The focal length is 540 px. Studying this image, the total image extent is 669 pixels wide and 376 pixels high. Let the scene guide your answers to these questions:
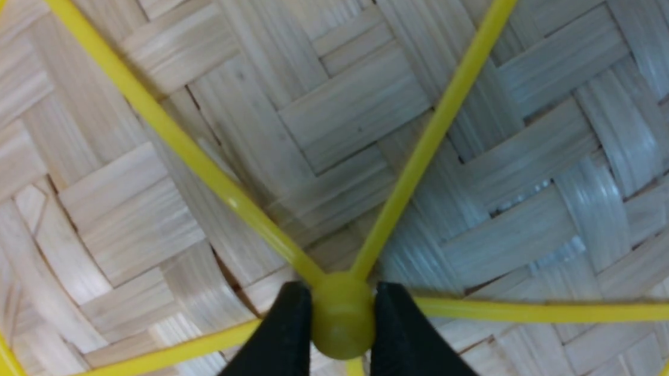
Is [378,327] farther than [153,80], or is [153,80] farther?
[153,80]

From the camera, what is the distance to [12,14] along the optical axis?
0.138 metres

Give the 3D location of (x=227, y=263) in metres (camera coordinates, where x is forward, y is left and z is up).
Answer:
(0.146, 0.029, -0.020)

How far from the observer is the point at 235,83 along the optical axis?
0.134 meters

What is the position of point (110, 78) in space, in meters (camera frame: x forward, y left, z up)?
(0.135, 0.056, 0.027)

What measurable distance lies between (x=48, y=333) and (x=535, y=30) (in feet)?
0.503

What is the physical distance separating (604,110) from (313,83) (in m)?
0.073

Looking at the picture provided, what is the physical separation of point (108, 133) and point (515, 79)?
0.104 m

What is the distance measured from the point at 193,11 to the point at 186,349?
0.090 metres

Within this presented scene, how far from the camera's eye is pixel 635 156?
0.455 ft

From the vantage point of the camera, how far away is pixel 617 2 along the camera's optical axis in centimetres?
13.2

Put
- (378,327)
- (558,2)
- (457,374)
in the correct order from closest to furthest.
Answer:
1. (457,374)
2. (378,327)
3. (558,2)

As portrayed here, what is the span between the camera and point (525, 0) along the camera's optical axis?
0.130 meters

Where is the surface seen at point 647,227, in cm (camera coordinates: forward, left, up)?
(14.4, -8.2, -1.0)

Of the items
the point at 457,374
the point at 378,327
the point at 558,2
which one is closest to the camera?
the point at 457,374

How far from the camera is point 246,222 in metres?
0.141

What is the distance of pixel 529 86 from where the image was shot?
13.6 centimetres

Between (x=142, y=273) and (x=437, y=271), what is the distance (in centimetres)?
7.9

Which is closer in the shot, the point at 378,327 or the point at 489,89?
the point at 378,327

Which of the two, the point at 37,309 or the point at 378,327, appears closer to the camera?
the point at 378,327

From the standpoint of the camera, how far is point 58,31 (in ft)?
0.443

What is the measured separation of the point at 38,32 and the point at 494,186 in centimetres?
12.2

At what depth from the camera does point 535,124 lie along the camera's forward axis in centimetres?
13.7
